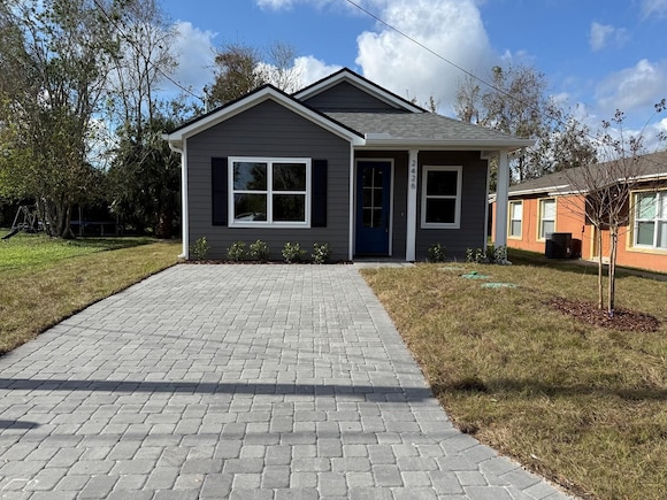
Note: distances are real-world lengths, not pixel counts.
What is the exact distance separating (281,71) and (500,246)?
23.1 m

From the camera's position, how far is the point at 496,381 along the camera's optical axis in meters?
4.02

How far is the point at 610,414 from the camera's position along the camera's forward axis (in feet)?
11.3

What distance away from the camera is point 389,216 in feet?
41.7

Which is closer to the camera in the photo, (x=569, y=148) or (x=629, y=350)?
(x=629, y=350)

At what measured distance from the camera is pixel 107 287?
8.01 m

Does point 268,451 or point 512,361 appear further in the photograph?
point 512,361

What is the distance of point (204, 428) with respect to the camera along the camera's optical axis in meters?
3.21

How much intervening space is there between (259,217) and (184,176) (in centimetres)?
209

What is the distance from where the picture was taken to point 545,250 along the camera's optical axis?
17.0 metres

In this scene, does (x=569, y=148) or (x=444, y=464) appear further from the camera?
(x=569, y=148)

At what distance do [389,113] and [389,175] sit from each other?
112 inches

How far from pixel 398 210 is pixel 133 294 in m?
7.29

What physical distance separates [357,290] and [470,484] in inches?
221

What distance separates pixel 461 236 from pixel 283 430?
10.2m

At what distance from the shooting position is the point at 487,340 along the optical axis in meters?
5.10

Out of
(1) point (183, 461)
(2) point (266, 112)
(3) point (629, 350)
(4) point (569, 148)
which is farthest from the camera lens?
(2) point (266, 112)

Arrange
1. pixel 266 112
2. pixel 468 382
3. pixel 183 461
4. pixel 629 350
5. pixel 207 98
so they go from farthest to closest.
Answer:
pixel 207 98 → pixel 266 112 → pixel 629 350 → pixel 468 382 → pixel 183 461

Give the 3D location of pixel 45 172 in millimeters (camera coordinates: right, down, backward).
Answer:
(-10451, -2796, -16937)

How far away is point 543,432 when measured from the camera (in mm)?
3151

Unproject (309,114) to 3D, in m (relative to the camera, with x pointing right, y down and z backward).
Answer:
(-0.57, -3.29, -11.40)

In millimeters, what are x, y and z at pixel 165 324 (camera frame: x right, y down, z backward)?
(-2101, 931, -5837)

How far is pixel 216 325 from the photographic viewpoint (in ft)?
19.0
